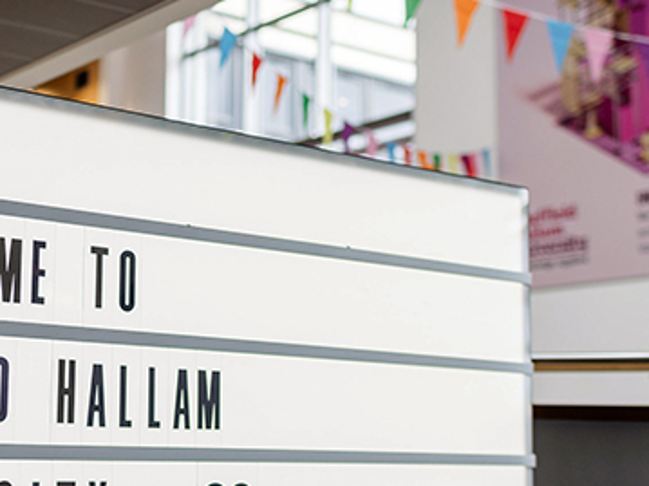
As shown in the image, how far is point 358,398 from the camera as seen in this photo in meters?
1.61

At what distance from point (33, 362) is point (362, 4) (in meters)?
7.48

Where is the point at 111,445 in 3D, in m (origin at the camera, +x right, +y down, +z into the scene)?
(-0.26, 0.25, 1.38)

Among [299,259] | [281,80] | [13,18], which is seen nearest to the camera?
[299,259]

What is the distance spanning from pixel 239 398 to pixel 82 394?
0.23 m

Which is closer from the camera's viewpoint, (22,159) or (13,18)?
(22,159)

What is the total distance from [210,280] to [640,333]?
493 cm

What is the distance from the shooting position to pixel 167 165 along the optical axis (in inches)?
59.1

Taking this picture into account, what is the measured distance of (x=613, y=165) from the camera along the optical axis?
248 inches

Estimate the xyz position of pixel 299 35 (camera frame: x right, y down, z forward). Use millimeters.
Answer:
(-205, -1660, 9083)

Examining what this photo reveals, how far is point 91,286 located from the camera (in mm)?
1400

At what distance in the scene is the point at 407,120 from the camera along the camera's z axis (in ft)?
25.6

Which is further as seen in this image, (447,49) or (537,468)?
(447,49)

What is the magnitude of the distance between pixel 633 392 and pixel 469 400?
445 centimetres

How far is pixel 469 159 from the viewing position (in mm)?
6968

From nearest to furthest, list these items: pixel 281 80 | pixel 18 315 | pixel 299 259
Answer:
pixel 18 315 < pixel 299 259 < pixel 281 80

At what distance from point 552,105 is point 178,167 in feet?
17.4

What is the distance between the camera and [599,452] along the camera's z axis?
2681 millimetres

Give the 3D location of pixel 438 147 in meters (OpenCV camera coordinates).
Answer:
(0.72, -0.60, 7.21)

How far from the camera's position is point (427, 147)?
7.27 metres

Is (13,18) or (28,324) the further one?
(13,18)

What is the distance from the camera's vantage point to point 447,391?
5.63ft

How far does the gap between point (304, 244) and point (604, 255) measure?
4926 mm
